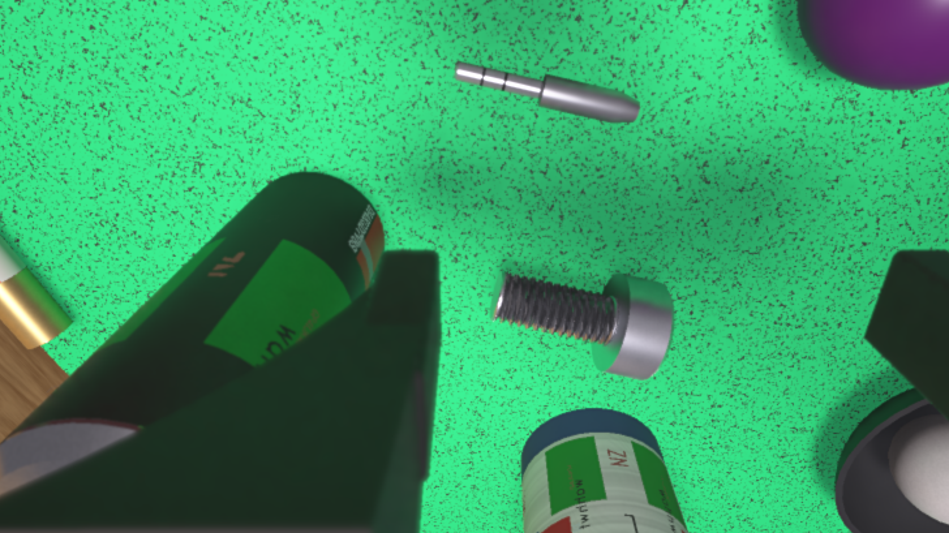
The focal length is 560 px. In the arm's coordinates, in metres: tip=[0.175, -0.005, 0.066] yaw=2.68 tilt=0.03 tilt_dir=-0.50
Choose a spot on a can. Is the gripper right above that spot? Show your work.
Can: pixel (206, 323)
Going straight down, the gripper lands at: (571, 117)
Error right in the picture ≈ -0.089 m
Error up in the picture ≈ -0.019 m
Picture right, in the arm's axes = (cos(yaw), sin(yaw)) = (cos(2.68), sin(2.68)) = (-0.895, 0.445)
Picture up, in the arm's axes = (-sin(yaw), cos(yaw)) = (-0.445, -0.895)
Move = error right × picture right + error up × picture up = -0.089 × (-0.895, 0.445) + (-0.019) × (-0.445, -0.895) = (0.088, -0.023) m
New position = tip + move = (0.175, -0.005) + (0.088, -0.023) = (0.263, -0.028) m
Length of the move = √(0.088² + (-0.023)²) = 0.091 m
Lined up (within 0.02 m)? 0.091 ≥ 0.02, so no
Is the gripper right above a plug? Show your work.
Plug: pixel (555, 93)
Going straight down, the gripper lands at: (571, 117)
Error right in the picture ≈ -0.007 m
Error up in the picture ≈ 0.011 m
Picture right, in the arm's axes = (cos(yaw), sin(yaw)) = (cos(2.68), sin(2.68)) = (-0.895, 0.445)
Picture up, in the arm's axes = (-sin(yaw), cos(yaw)) = (-0.445, -0.895)
Move = error right × picture right + error up × picture up = -0.007 × (-0.895, 0.445) + 0.011 × (-0.445, -0.895) = (0.001, -0.013) m
New position = tip + move = (0.175, -0.005) + (0.001, -0.013) = (0.176, -0.018) m
Length of the move = √(0.001² + (-0.013)²) = 0.013 m
Lined up (within 0.02 m)? 0.013 < 0.02, so yes
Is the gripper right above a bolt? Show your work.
Bolt: pixel (612, 322)
Going straight down, the gripper lands at: (571, 117)
Error right in the picture ≈ 0.016 m
Error up in the picture ≈ -0.069 m
Picture right, in the arm's axes = (cos(yaw), sin(yaw)) = (cos(2.68), sin(2.68)) = (-0.895, 0.445)
Picture up, in the arm's axes = (-sin(yaw), cos(yaw)) = (-0.445, -0.895)
Move = error right × picture right + error up × picture up = 0.016 × (-0.895, 0.445) + (-0.069) × (-0.445, -0.895) = (0.016, 0.069) m
New position = tip + move = (0.175, -0.005) + (0.016, 0.069) = (0.191, 0.064) m
Length of the move = √(0.016² + 0.069²) = 0.071 m
Lined up (within 0.02 m)? 0.071 ≥ 0.02, so no
